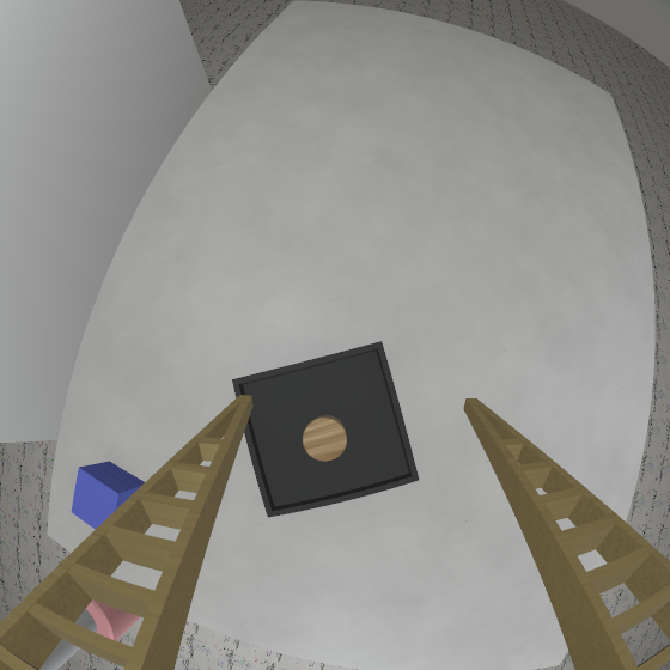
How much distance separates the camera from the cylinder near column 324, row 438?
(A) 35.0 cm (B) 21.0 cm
(B) 21.0 cm
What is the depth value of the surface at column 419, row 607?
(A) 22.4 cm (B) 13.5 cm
(A) 22.4 cm
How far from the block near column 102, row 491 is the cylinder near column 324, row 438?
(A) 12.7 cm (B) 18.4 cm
(B) 18.4 cm
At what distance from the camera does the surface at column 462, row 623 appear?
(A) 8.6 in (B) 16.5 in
(A) 8.6 in
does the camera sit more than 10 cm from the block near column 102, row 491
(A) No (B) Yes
(B) Yes
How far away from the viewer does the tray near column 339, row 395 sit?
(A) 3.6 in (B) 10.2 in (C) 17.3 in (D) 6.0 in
(B) 10.2 in
